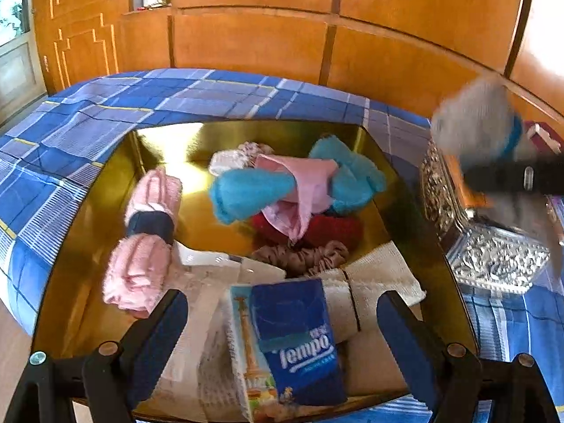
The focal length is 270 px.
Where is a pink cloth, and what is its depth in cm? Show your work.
Pixel: (292, 212)
Edge pixels: (289, 240), (297, 157)
Apparent span = sqrt((297 - 289)^2 + (240 - 157)^2) = 83 px
True span: about 6.1 cm
Depth = focal length * true span / apparent span = 270 * 6.1 / 83 = 19.8 cm
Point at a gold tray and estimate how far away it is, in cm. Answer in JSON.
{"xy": [74, 320], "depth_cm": 15.2}
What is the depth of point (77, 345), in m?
0.14
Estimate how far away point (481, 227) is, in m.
0.15
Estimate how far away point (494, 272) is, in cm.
17.1
